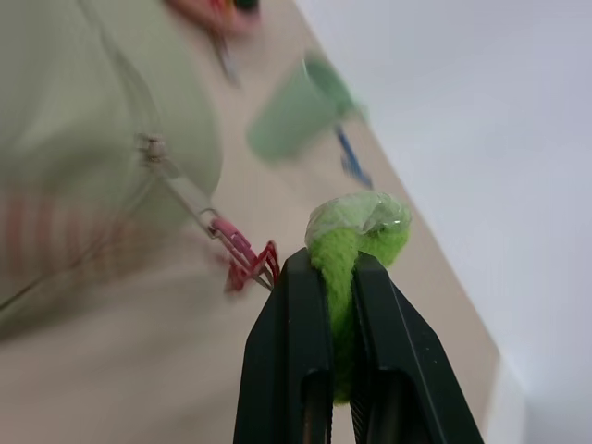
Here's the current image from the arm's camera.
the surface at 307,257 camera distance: 8.0 centimeters
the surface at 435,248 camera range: 63.3 centimeters
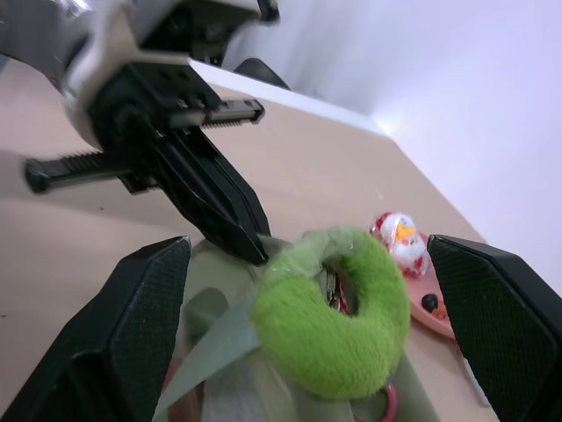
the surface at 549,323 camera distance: 6.1 centimeters
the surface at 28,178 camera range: 13.0 centimeters
